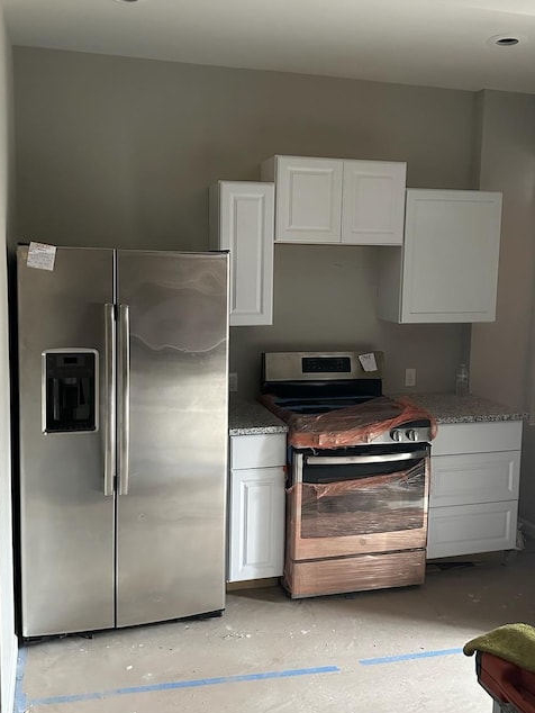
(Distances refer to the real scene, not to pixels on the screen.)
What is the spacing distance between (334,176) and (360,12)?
862mm

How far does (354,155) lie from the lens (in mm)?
3919

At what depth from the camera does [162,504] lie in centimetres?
313

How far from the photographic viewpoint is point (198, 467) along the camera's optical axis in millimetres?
3166

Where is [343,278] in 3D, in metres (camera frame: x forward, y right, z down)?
(3.98, 0.44, -0.45)

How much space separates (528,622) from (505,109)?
279 centimetres

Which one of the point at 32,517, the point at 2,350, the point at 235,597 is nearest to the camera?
the point at 2,350

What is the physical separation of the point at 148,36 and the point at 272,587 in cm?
277

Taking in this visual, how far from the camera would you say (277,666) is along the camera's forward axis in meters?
2.94

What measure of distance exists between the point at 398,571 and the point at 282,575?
0.58 m

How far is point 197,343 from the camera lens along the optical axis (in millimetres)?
3072

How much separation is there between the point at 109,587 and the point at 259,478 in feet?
2.74

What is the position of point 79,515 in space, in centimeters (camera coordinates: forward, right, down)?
(302, -81, 68)

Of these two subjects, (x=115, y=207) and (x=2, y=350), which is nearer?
(x=2, y=350)

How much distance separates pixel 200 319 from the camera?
3061 millimetres

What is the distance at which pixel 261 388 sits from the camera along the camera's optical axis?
3.86 meters

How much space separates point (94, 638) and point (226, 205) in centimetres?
209

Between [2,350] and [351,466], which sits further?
[351,466]

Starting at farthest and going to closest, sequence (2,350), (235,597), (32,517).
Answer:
(235,597)
(32,517)
(2,350)

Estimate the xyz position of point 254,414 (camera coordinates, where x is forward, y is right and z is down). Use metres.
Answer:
(3.57, -0.07, 0.29)

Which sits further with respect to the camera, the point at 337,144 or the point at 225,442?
the point at 337,144

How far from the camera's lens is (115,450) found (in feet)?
9.83

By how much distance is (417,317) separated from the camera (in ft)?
12.5
